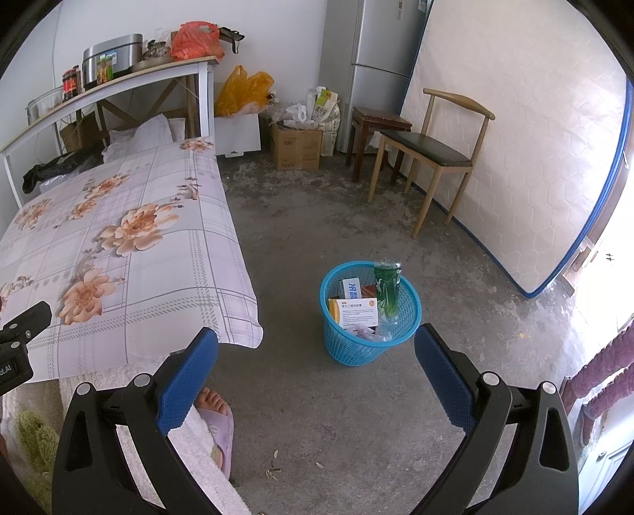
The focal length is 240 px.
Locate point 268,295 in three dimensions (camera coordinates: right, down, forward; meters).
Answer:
(-0.153, 0.113, 0.806)

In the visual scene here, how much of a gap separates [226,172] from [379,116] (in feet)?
3.307

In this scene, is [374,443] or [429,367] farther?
[374,443]

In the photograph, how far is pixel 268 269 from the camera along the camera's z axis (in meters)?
0.888

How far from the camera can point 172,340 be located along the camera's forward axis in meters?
0.172

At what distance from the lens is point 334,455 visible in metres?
0.465

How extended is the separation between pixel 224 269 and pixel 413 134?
4.130ft

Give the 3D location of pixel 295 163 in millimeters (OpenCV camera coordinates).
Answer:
(-117, -637, 1480)

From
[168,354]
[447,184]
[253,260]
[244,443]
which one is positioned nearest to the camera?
[168,354]

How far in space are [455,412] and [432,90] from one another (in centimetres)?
144.6

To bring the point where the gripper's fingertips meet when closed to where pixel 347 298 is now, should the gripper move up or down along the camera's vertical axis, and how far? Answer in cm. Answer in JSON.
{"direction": "down", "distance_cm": 5.4}

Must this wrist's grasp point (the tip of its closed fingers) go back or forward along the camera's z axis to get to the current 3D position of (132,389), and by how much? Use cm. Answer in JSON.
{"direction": "back", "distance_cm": 7.4}

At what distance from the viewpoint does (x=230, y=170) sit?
1456 mm

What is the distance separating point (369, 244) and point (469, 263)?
1.741ft

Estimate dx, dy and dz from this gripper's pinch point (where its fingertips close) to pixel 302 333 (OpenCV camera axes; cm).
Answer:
(-3.4, 18.0, 58.5)

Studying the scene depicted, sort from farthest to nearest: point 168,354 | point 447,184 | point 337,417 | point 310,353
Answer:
point 447,184
point 310,353
point 337,417
point 168,354

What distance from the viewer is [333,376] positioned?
0.625 meters

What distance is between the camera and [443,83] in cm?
106.0

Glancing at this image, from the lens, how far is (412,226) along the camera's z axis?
1189 millimetres

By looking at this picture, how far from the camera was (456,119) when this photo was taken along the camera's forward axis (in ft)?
3.479

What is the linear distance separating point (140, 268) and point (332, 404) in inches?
22.07

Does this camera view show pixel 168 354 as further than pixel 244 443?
No

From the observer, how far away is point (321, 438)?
497 mm

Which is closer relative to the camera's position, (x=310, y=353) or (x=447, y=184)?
(x=310, y=353)

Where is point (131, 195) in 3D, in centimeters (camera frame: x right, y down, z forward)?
(-32.1, -11.6, 32.8)

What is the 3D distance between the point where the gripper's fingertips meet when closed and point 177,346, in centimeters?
12.6

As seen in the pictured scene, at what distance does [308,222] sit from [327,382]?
0.725 m
